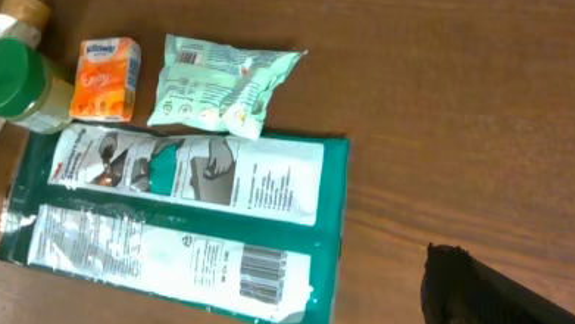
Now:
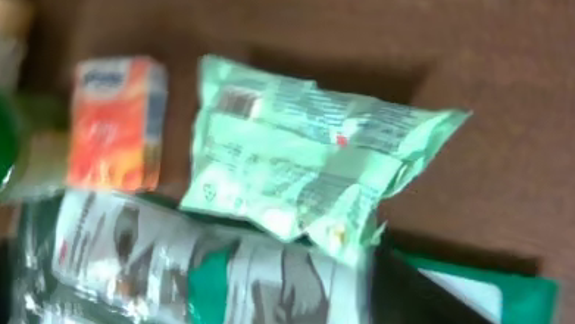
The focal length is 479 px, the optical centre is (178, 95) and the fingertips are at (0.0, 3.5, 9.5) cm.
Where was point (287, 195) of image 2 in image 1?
[214, 101]
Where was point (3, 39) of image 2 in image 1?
[29, 26]
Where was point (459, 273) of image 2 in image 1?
[303, 140]
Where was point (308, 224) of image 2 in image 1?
[224, 113]
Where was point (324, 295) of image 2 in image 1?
[233, 159]
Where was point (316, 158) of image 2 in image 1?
[231, 83]
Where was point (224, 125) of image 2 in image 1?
[178, 69]
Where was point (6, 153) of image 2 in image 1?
[38, 84]
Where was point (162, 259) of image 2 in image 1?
[133, 156]
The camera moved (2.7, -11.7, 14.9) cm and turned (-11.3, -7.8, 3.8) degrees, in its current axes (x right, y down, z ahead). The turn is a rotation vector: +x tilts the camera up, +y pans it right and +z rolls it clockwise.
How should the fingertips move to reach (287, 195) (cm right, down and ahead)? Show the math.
Same point in image 1: (214, 101)
Lens distortion: small
Without the rotation = (214, 101) rotated by (11.3, 7.8, -3.8) degrees = (279, 0)
Disparity in y = 0 − 195 = -195 px
Pixels from centre = 0 − 95 = -95 px
Depth = (focal length × move down − pixels from centre × move ahead) ÷ disparity = (479 × (-11.7) − (-95) × 14.9) ÷ (-195) = (-5604.3 − (-1415.5)) ÷ (-195) = -4188.8 ÷ (-195) = 21.5 cm
Right of the camera = (x − centre x) × depth ÷ focal length = (287 − 178) × 21.5 ÷ 479 = 4.9 cm
Down from the camera = (y − centre y) × depth ÷ focal length = (195 − 95) × 21.5 ÷ 479 = 4.5 cm
Offset = (right, down, depth) − fingertips = (4.9, 4.5, 21.5) − (0.0, 3.5, 9.5) = (4.9, 1.0, 12.0) cm
Would the fingertips close on that exact spot? no
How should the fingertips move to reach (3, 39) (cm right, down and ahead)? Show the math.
Same point in image 1: (29, 26)
Lens distortion: small
Without the rotation = (29, 26) rotated by (11.3, 7.8, -3.8) degrees = (86, -62)
Disparity in y = -62 − 39 = -101 px
Pixels from centre = -62 − 95 = -157 px
Depth = (focal length × move down − pixels from centre × move ahead) ÷ disparity = (479 × (-11.7) − (-157) × 14.9) ÷ (-101) = (-5604.3 − (-2339.3)) ÷ (-101) = -3265 ÷ (-101) = 32.3 cm
Right of the camera = (x − centre x) × depth ÷ focal length = (3 − 178) × 32.3 ÷ 479 = -11.8 cm
Down from the camera = (y − centre y) × depth ÷ focal length = (39 − 95) × 32.3 ÷ 479 = -3.8 cm
Offset = (right, down, depth) − fingertips = (-11.8, -3.8, 32.3) − (0.0, 3.5, 9.5) = (-11.8, -7.3, 22.8) cm
Would the fingertips close on that exact spot? no
